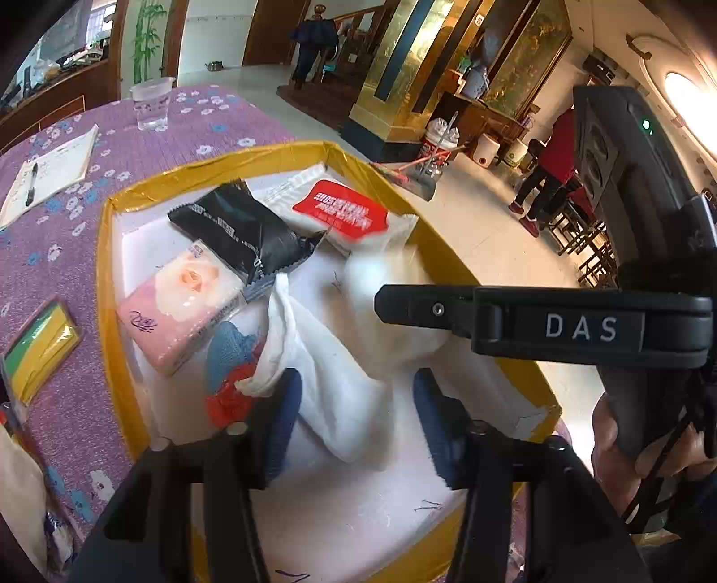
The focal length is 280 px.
Prompt: How far is point x=382, y=117 located from point x=343, y=444? (Unit: m) A rough figure will do.
Response: 2.1 meters

Prompt: Identify the one closer to the camera: point x=349, y=105 or point x=360, y=97.
Response: point x=360, y=97

Prompt: what's the real distance point x=349, y=105 to point x=476, y=183
(Unit: m) A rough figure will do.
Response: 1.5 meters

Prompt: how far is it point x=360, y=97 to point x=406, y=208
(Unit: m) A rough figure will do.
Response: 2.1 meters

Prompt: How far off is point x=406, y=208 from whoever took this picture? (Unit: m) A rough figure will do.
Response: 0.2 meters

Prompt: How far from the camera would you say point x=382, y=117 is? (Unit: m) A rough figure will do.
Response: 1.7 meters

